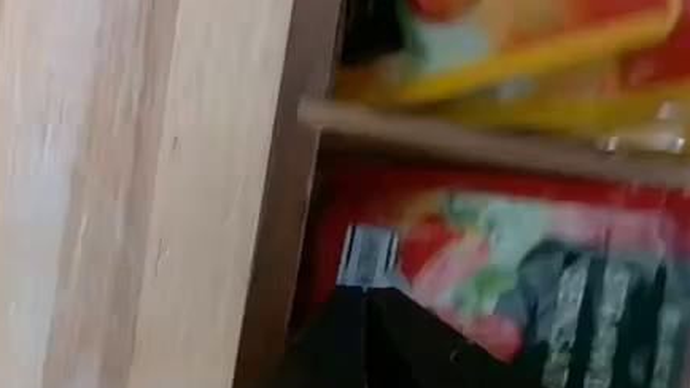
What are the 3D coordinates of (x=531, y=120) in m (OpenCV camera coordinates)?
(0.033, -0.013, 0.095)

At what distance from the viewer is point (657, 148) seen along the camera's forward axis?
0.091 metres

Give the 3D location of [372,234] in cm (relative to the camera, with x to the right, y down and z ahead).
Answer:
(0.5, 0.8, 10.5)

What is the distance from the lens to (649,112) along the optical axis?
86 millimetres

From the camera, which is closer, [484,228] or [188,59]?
[484,228]

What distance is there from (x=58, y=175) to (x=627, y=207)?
0.134 metres

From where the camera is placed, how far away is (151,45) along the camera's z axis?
0.134 m

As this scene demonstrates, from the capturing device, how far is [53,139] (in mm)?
133

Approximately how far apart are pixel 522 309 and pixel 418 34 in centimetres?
5.5

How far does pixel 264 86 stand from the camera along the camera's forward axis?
0.444ft

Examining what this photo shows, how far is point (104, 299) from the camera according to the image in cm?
13.4

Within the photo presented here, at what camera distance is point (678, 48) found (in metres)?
0.081

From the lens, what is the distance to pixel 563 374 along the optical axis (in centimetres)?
9.5

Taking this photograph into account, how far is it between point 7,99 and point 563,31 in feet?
0.441

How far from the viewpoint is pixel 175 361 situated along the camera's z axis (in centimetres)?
13.5

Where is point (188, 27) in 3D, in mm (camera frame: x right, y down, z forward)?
(-42, -44, 135)

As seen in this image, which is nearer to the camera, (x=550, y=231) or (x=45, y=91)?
(x=550, y=231)

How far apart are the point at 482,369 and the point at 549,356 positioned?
0.036 metres

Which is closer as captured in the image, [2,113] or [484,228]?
[484,228]

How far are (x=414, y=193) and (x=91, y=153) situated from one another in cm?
8.7

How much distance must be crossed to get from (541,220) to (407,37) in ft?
0.140
